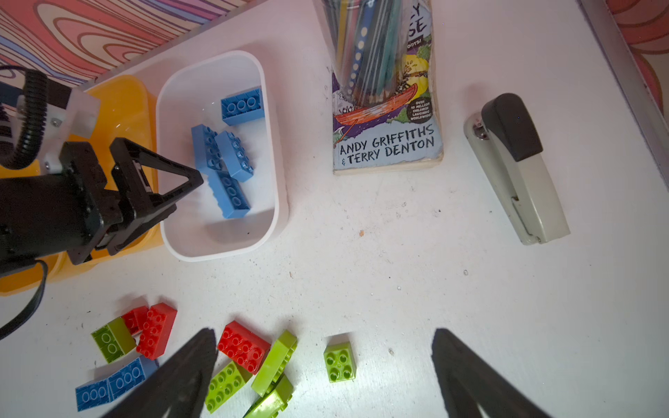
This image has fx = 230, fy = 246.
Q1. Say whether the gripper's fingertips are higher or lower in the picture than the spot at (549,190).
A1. Lower

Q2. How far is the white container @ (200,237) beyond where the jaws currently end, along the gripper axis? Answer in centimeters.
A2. 22.7 centimeters

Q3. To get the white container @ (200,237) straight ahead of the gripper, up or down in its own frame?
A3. Down

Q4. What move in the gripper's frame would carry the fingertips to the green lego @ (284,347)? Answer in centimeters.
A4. Left: 4.2 centimeters, down: 17.8 centimeters and forward: 11.9 centimeters

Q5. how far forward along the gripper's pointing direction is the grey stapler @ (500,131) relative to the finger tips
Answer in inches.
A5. 7.0 inches

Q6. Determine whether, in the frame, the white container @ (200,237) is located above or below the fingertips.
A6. Above

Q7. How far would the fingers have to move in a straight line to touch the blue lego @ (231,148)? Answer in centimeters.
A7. 29.0 centimeters

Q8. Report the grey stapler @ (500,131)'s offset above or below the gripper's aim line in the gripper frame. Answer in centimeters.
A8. Up: 4.6 centimeters

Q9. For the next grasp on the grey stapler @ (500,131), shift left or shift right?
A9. Right

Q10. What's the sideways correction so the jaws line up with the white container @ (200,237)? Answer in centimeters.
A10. Left: 17.1 centimeters

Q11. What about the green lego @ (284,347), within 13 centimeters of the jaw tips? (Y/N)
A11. N

